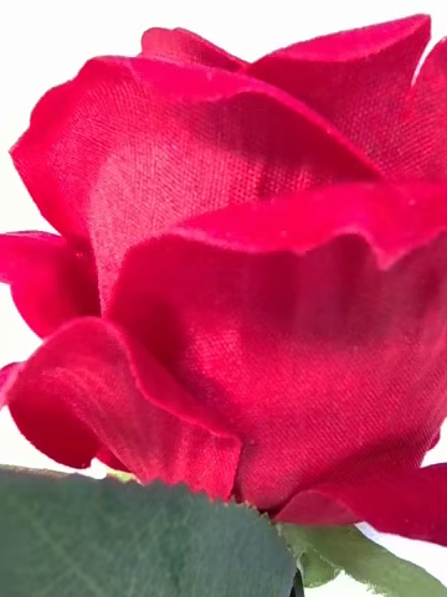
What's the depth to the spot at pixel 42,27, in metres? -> 0.138
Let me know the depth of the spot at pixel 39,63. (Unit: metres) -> 0.136
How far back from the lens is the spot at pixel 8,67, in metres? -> 0.138
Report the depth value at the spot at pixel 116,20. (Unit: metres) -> 0.134
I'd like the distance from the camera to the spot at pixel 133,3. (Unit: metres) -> 0.134
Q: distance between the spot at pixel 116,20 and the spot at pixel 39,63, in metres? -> 0.024
